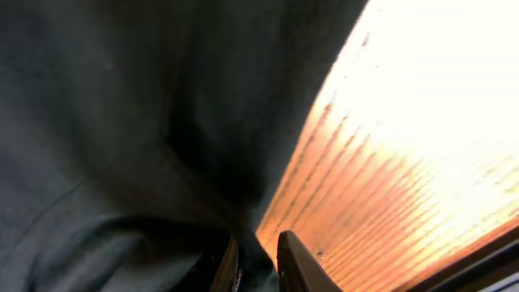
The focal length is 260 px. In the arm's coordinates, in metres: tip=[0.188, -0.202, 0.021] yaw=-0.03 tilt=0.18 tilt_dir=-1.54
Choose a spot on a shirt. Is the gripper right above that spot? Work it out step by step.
Shirt: pixel (122, 122)
Spot straight below the gripper: (258, 188)
Error right in the picture: about -0.052 m
Error up in the picture: about 0.031 m
Picture right, in the arm's axes = (cos(yaw), sin(yaw)) = (cos(-0.03), sin(-0.03)) = (1.000, -0.030)
Picture up, in the arm's axes = (-sin(yaw), cos(yaw)) = (0.030, 1.000)
Move = error right * picture right + error up * picture up = -0.052 * (1.000, -0.030) + 0.031 * (0.030, 1.000) = (-0.051, 0.033) m
New position = tip + move = (0.188, -0.202) + (-0.051, 0.033) = (0.137, -0.169) m
Distance to move = sqrt((-0.051)^2 + 0.033^2) = 0.061 m
Lined up (within 0.02 m)? 0.061 >= 0.02, so no
